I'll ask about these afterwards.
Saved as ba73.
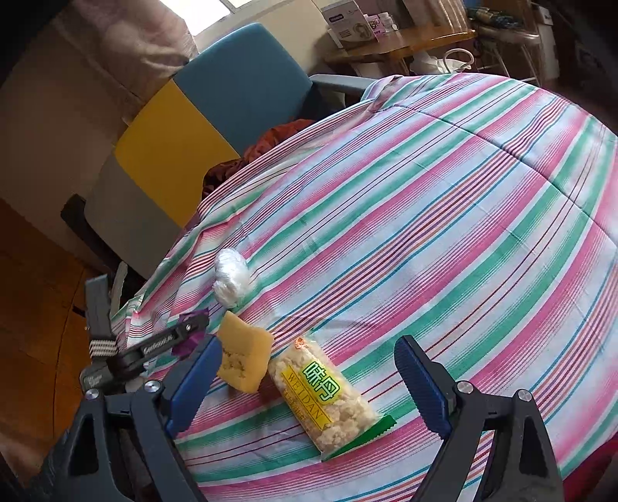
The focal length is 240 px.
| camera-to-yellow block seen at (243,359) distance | 18.3 cm |
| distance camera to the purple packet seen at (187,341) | 23.1 cm |
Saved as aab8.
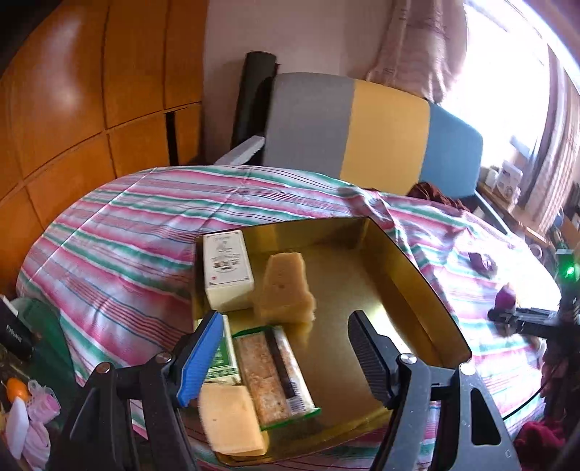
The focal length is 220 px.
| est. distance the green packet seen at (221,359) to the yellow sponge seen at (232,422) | 7.3 cm |
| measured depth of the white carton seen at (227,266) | 24.8 cm |
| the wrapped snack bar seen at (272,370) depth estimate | 18.7 cm |
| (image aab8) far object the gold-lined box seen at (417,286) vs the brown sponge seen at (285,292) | the gold-lined box |
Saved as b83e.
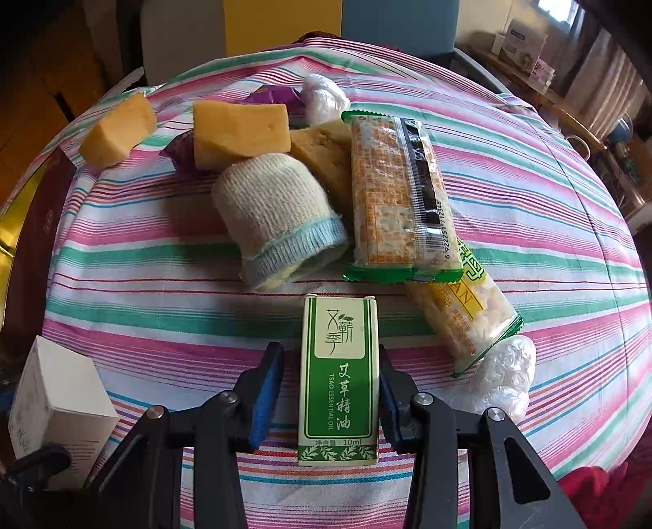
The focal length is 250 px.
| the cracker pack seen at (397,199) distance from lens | 11.0 cm |
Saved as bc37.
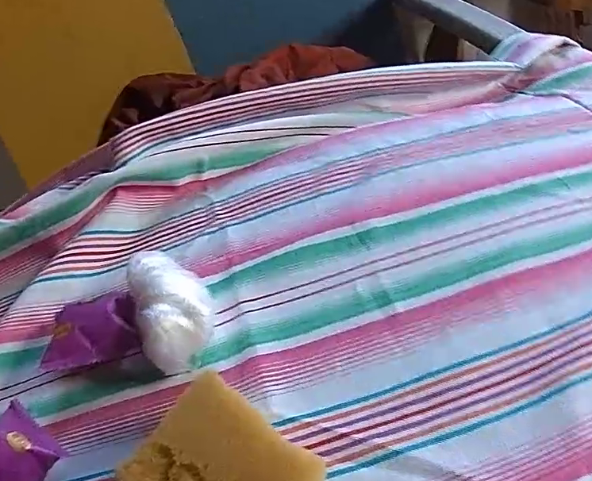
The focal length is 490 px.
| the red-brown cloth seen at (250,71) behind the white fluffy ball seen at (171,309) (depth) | 31.4 cm |
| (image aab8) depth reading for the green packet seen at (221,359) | 18.4 cm |
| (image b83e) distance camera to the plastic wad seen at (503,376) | 8.3 cm |
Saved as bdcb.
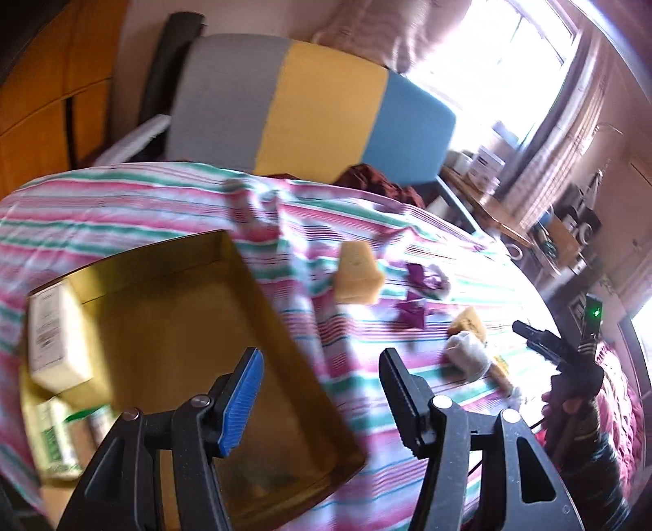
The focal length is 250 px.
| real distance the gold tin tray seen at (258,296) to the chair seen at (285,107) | 79.1 cm |
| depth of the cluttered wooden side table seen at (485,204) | 100.2 cm |
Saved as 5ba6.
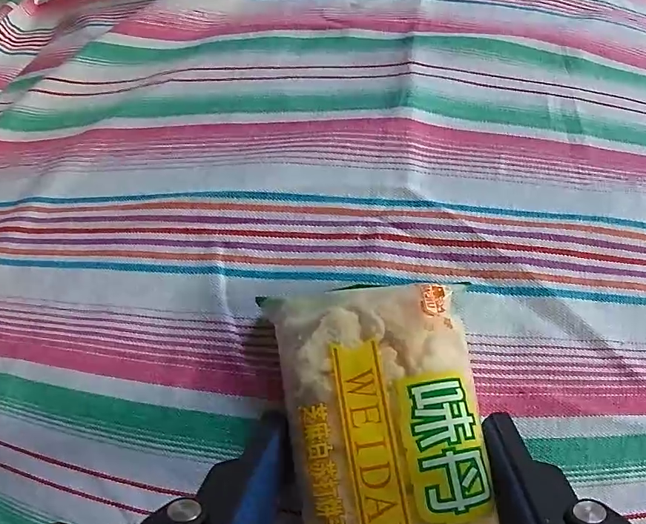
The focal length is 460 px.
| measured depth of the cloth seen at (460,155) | 16.1 cm |
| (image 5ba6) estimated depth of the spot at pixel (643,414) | 10.5 cm |
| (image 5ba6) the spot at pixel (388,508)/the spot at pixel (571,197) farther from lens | the spot at pixel (571,197) |
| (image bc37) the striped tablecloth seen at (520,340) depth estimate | 21.5 cm |
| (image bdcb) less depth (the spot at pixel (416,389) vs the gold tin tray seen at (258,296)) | the spot at pixel (416,389) |
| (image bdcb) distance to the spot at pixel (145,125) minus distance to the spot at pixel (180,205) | 20.8 cm |
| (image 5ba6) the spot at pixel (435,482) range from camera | 9.0 cm |
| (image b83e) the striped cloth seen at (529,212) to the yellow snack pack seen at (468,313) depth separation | 6.0 cm |
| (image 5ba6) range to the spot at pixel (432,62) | 18.9 cm |
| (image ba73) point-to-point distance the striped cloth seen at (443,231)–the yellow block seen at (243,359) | 20.5 cm |
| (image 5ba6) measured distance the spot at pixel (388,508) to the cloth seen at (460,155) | 12.4 cm |
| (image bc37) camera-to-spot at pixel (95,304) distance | 24.4 cm |
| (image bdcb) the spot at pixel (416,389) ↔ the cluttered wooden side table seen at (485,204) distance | 128.6 cm |
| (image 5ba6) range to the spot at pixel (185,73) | 20.5 cm |
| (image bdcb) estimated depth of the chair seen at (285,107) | 71.2 cm |
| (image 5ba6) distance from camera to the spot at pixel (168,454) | 11.9 cm |
